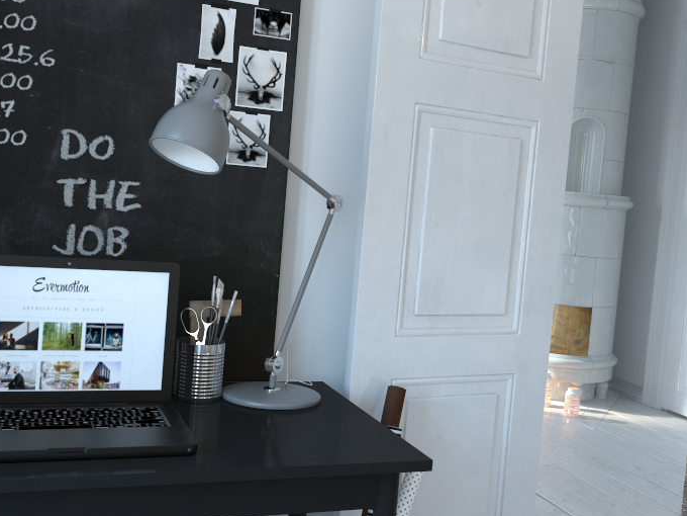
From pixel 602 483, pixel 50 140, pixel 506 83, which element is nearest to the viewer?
pixel 50 140

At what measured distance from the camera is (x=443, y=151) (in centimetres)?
234

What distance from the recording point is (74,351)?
1839 millimetres

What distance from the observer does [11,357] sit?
1.80 metres

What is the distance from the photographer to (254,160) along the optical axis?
2.26m

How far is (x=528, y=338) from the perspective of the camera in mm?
2554

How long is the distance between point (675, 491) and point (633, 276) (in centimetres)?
228

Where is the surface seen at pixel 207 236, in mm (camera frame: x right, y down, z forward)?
(-335, -54, 2236)

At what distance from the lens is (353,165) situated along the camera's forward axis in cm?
241

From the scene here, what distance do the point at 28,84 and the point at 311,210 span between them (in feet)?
2.47

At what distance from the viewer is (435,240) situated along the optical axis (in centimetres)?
236

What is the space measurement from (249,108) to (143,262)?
1.84 ft

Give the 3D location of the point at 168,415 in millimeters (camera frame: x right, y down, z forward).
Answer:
(-346, 311, 1798)

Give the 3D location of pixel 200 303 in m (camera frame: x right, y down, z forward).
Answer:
(-0.33, 0.10, 2.09)

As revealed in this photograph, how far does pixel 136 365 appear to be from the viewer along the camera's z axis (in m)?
1.88

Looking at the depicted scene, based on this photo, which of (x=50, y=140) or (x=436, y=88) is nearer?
(x=50, y=140)

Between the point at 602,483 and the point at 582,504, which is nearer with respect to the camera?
the point at 582,504

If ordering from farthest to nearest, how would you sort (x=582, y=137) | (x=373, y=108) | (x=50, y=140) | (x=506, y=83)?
1. (x=582, y=137)
2. (x=506, y=83)
3. (x=373, y=108)
4. (x=50, y=140)

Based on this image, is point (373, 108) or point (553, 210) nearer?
point (373, 108)

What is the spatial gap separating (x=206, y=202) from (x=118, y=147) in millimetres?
245

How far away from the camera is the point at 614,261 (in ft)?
18.6

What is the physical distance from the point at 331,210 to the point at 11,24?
837 millimetres

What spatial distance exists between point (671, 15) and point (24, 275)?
5181mm
